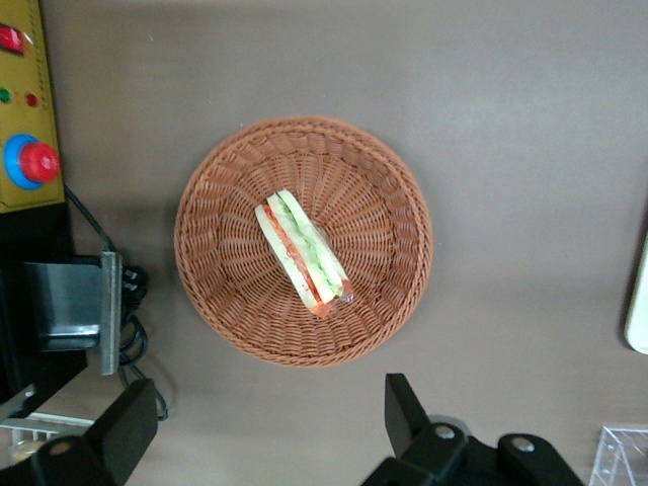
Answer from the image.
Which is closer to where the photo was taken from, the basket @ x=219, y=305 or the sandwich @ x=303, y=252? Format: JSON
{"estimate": "sandwich"}
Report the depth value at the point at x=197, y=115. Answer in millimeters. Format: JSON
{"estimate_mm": 467}
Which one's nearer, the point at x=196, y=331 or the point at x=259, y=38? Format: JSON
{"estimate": "point at x=259, y=38"}
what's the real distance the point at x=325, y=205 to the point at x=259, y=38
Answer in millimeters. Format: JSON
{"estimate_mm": 203}
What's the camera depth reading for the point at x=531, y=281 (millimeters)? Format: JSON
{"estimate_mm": 499}
